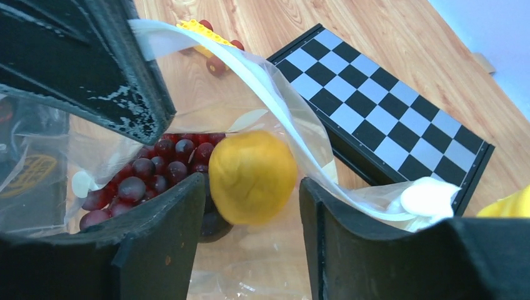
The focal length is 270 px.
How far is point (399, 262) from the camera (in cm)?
4.6
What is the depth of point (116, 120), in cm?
8.9
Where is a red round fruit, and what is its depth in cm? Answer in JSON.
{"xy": [131, 187], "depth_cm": 23.3}
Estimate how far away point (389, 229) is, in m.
0.08
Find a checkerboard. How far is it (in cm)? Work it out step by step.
Pixel: (400, 142)
Endpoints: (276, 53), (471, 194)
Apparent span = sqrt((471 - 276)^2 + (194 - 53)^2) = 241 px
Actual span ≈ 31.7 cm
Distance from the camera = focal length * actual span / apparent span = 270 * 31.7 / 241 = 35.5 cm
